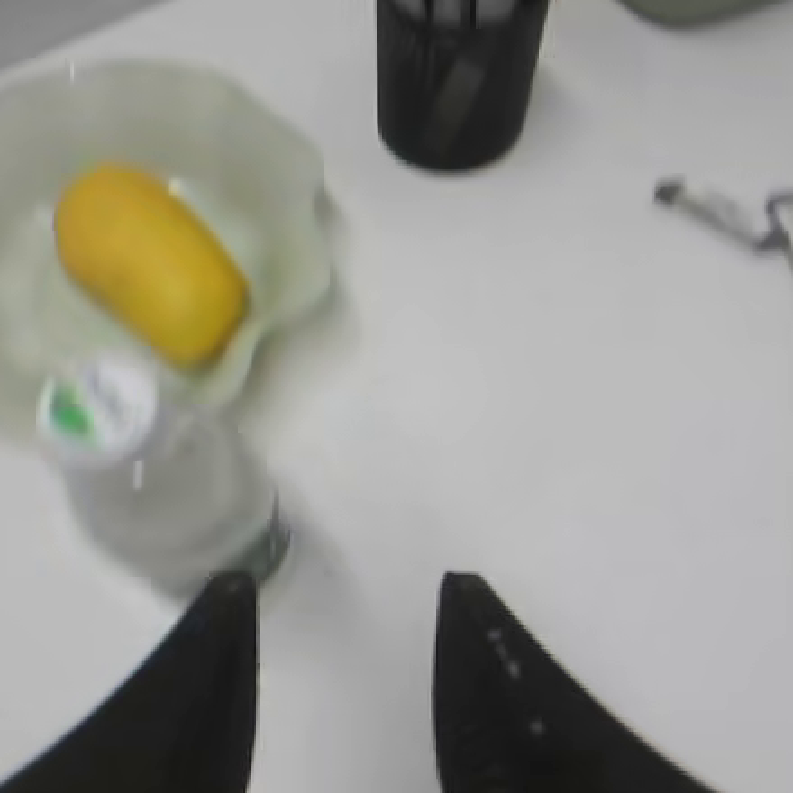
Q: fingers to the bottle located at (x=170, y=491) how far
Measure in inches.
A: 5.4
